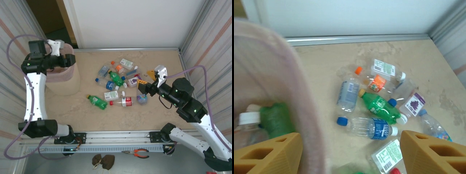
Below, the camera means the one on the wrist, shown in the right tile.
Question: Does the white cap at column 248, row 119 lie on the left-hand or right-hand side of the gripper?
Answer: I'd say left.

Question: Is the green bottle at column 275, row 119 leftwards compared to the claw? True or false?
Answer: True

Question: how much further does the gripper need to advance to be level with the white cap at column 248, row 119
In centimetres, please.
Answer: About 13.5 centimetres.

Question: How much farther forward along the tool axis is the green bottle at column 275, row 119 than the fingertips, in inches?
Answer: Something like 5.8 inches.

